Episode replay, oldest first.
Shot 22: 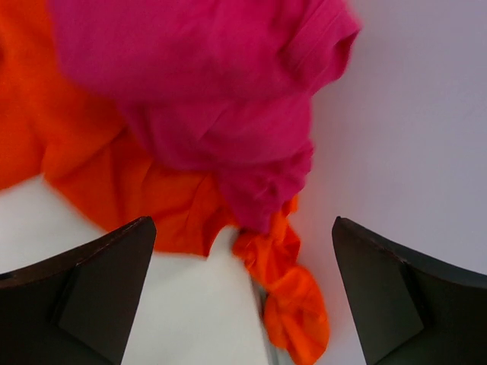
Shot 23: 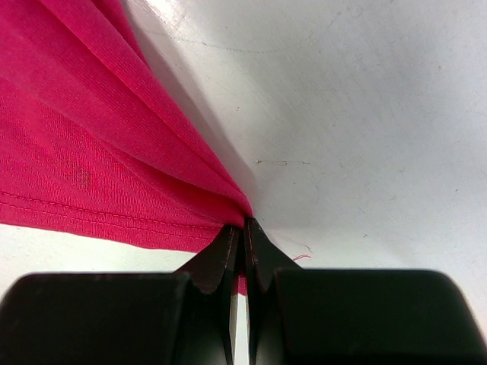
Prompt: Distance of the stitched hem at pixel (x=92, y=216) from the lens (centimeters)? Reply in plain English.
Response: 14.0 cm.

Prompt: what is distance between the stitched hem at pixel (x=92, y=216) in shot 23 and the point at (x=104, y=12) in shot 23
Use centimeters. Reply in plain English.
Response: That's roughly 9.4 cm.

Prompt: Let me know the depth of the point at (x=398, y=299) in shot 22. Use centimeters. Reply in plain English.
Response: The depth is 8.3 cm.

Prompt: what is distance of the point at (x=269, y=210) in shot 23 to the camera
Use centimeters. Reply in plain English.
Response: It's 13.6 cm away.

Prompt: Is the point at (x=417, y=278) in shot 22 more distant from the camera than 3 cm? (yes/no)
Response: yes

